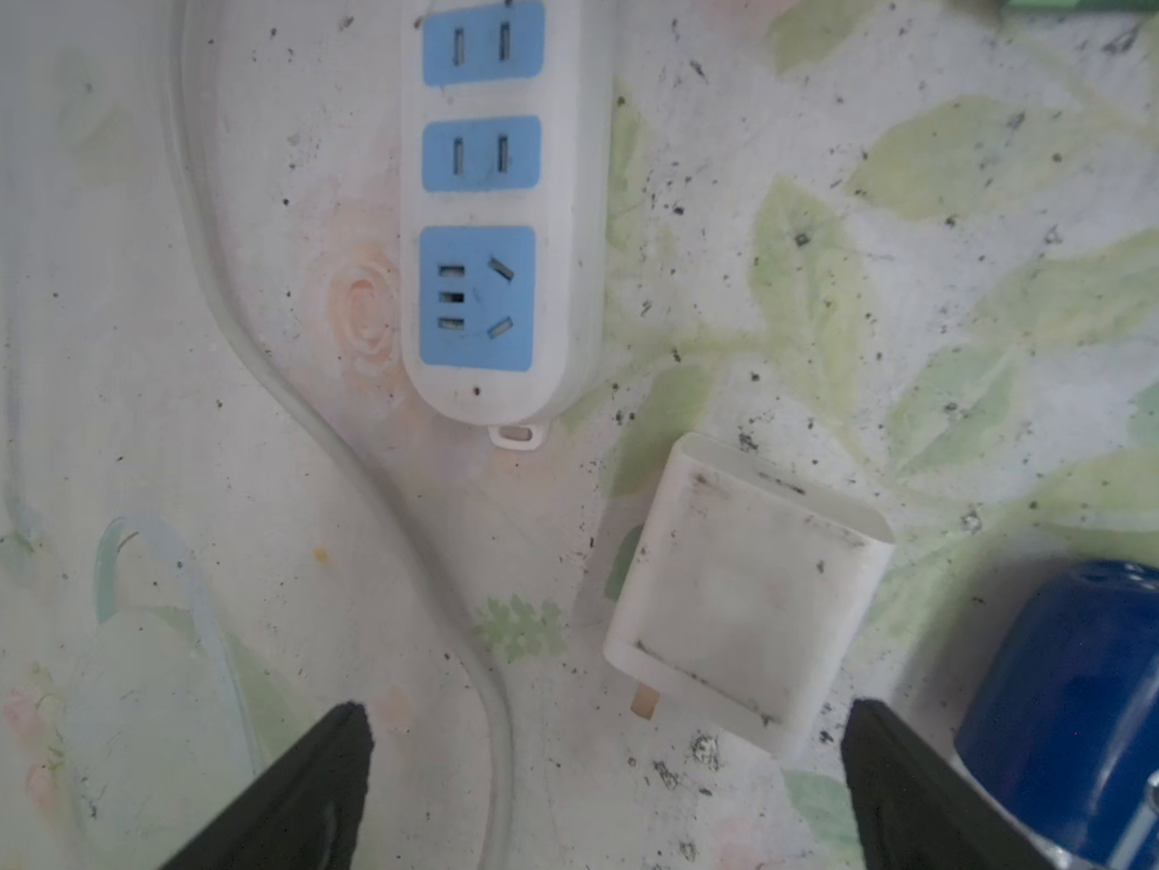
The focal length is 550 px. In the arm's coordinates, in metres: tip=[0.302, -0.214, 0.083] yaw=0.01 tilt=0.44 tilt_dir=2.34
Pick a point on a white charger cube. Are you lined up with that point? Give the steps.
White charger cube: pixel (763, 556)
Spot straight below the gripper: (672, 610)
Error right in the picture ≈ 0.022 m
Error up in the picture ≈ 0.016 m
Picture right, in the arm's axes = (cos(yaw), sin(yaw)) = (cos(0.01), sin(0.01)) = (1.000, 0.010)
Picture up, in the arm's axes = (-sin(yaw), cos(yaw)) = (-0.010, 1.000)
Move = error right × picture right + error up × picture up = 0.022 × (1.000, 0.010) + 0.016 × (-0.010, 1.000) = (0.022, 0.016) m
Goal = tip + move = (0.302, -0.214) + (0.022, 0.016) = (0.324, -0.198) m
Distance to move = √(0.022² + 0.016²) = 0.027 m
Lined up (within 0.02 m)? 0.027 ≥ 0.02, so no
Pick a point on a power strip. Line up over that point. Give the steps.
Power strip: pixel (507, 42)
Spot straight below the gripper: (672, 610)
Error right in the picture ≈ -0.046 m
Error up in the picture ≈ 0.133 m
Picture right, in the arm's axes = (cos(yaw), sin(yaw)) = (cos(0.01), sin(0.01)) = (1.000, 0.010)
Picture up, in the arm's axes = (-sin(yaw), cos(yaw)) = (-0.010, 1.000)
Move = error right × picture right + error up × picture up = -0.046 × (1.000, 0.010) + 0.133 × (-0.010, 1.000) = (-0.047, 0.133) m
Goal = tip + move = (0.302, -0.214) + (-0.047, 0.133) = (0.255, -0.081) m
Distance to move = √((-0.047)² + 0.133²) = 0.141 m
Lined up before moving (within 0.02 m)? 0.141 ≥ 0.02, so no
